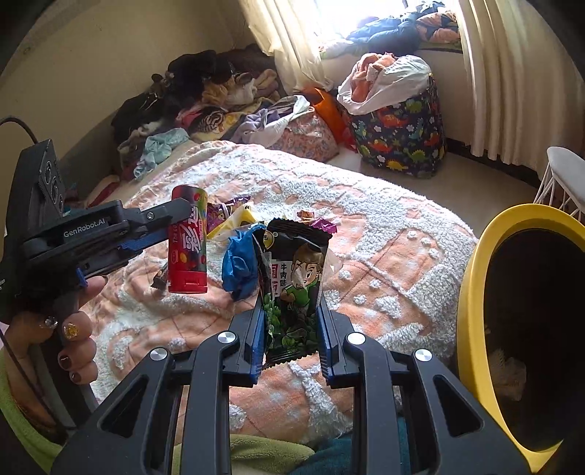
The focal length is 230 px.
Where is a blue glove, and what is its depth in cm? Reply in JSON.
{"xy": [240, 266], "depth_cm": 19.0}
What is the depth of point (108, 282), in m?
0.313
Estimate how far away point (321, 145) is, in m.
1.294
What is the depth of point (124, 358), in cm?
18.6
